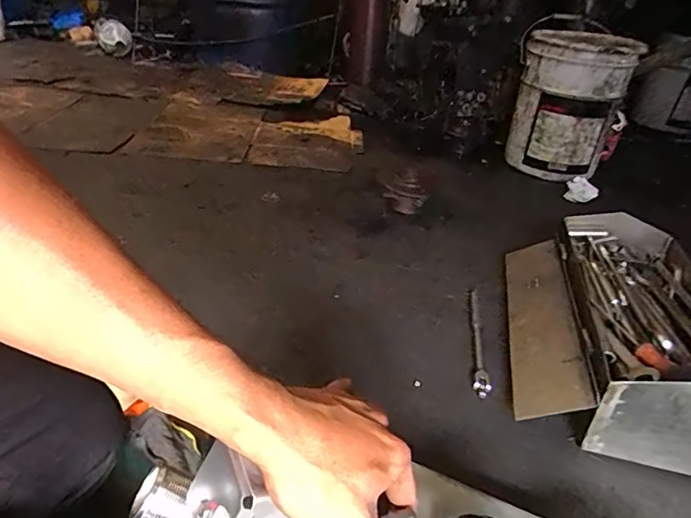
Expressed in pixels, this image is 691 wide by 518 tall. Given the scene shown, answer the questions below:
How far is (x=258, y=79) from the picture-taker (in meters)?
2.02

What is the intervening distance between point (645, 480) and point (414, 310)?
40.6cm

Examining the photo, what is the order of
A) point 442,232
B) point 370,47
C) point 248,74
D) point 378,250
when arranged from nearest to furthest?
point 378,250, point 442,232, point 370,47, point 248,74

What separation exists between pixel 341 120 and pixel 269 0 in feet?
2.50

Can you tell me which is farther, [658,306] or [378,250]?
[378,250]

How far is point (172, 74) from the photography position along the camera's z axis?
2149 mm

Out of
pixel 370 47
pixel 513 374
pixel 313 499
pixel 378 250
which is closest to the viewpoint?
pixel 313 499

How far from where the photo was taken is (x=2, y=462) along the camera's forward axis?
379 mm

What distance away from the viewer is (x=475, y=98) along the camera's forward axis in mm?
1610

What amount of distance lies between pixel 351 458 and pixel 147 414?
1.109 feet

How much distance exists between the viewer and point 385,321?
34.45 inches

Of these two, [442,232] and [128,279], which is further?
[442,232]

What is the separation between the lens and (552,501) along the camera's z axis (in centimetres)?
58.5

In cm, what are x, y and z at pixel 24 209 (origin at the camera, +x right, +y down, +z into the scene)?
(-14.5, -2.2, 22.5)

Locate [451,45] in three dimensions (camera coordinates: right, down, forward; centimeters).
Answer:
(34.5, -69.8, 162.1)

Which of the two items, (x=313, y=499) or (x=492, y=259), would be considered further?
(x=492, y=259)

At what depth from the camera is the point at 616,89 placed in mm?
1361

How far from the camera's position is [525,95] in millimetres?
1415

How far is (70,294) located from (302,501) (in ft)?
0.54

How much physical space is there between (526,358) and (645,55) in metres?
1.10

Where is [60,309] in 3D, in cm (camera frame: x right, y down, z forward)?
(-13.3, 2.4, 23.2)

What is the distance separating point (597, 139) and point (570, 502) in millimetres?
1105

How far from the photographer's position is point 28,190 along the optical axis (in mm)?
227
